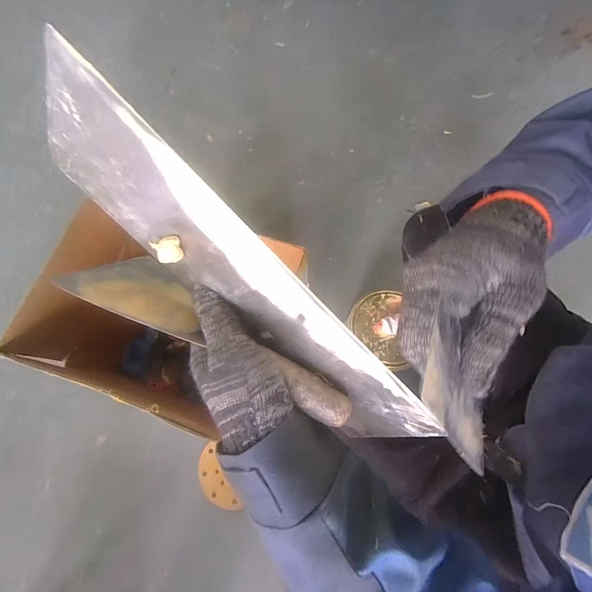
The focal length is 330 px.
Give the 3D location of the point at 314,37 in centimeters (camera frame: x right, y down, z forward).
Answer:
(6.8, -97.0, 123.2)

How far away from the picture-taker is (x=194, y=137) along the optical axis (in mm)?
952

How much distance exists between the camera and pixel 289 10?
1.20 meters

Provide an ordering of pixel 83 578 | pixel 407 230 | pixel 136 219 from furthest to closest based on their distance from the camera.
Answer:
pixel 83 578 > pixel 407 230 > pixel 136 219

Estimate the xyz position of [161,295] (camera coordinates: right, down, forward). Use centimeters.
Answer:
(-10.3, -0.1, 25.2)

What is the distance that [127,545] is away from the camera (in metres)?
0.63

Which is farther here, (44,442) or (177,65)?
(177,65)

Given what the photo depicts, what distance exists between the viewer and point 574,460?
229mm

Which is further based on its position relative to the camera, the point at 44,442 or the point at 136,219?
the point at 44,442

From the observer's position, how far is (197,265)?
0.23 m

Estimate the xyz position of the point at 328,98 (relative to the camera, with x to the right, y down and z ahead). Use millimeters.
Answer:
(100, -614, 1018)

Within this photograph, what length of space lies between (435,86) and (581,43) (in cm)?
52.8

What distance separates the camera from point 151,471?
69.0cm

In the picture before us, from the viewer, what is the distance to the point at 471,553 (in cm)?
22.2

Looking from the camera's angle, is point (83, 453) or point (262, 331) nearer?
point (262, 331)

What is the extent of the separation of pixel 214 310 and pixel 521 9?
5.280 ft

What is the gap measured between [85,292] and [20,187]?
0.94 m

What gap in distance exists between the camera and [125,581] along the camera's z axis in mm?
612

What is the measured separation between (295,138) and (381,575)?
99.3 cm

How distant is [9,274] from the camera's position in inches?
32.55

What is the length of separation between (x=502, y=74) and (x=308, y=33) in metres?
0.70

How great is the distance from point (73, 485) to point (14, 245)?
61.0 cm

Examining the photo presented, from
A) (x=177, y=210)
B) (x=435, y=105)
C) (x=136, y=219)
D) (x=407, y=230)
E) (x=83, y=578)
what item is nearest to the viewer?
(x=177, y=210)
